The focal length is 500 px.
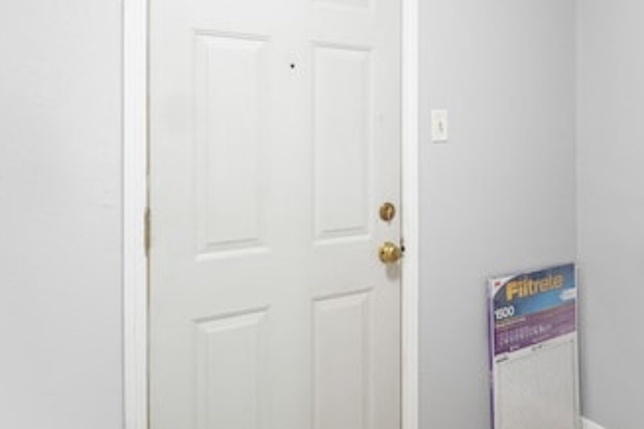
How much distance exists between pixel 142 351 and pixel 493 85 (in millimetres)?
1469

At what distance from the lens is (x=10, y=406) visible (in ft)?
4.60

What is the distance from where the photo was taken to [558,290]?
209cm

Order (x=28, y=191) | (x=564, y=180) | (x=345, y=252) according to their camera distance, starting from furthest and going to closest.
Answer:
(x=564, y=180)
(x=345, y=252)
(x=28, y=191)

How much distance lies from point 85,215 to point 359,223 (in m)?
0.79

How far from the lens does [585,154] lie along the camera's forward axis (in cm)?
205

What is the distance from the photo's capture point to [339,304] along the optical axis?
1.74m

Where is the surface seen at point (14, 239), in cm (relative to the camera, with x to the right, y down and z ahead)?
(-71, 4, 135)

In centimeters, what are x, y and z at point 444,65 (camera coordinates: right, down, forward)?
(46, -55, 176)

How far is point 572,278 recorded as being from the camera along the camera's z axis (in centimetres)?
212

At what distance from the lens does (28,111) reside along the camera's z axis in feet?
4.30

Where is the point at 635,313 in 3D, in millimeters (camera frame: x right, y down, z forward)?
(1276, 400, 1947)

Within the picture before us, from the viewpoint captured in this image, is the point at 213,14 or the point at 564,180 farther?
the point at 564,180

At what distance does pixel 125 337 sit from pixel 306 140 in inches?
28.3

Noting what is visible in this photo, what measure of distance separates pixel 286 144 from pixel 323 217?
27cm

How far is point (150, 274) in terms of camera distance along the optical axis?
1485 millimetres

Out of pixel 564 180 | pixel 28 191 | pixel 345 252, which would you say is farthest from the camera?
pixel 564 180

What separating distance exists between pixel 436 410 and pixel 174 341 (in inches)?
38.9

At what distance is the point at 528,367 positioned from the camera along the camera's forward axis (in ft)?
6.74

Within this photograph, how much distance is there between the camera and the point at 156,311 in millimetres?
1505

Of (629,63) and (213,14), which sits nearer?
(213,14)

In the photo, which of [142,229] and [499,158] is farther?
[499,158]

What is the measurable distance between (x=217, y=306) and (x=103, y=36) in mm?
796
